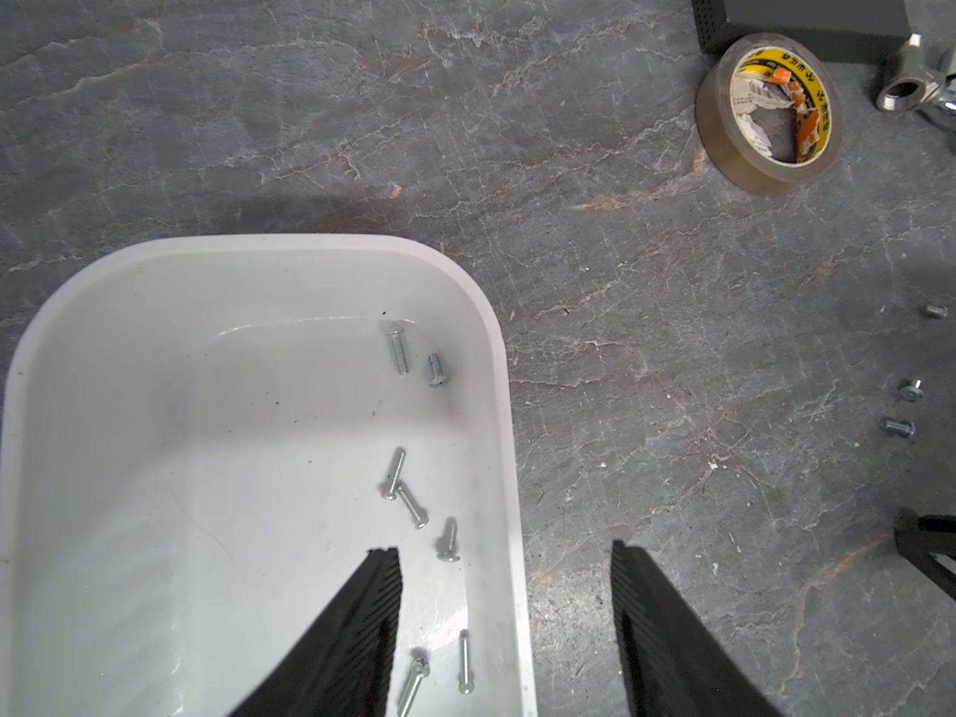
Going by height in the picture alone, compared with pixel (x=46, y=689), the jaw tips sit higher.
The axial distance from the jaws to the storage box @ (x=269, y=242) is 0.085 m.
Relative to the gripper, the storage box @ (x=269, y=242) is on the left.
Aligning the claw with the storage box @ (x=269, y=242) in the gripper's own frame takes 0.084 m to the left and 0.054 m up.
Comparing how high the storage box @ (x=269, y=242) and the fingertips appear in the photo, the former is higher.
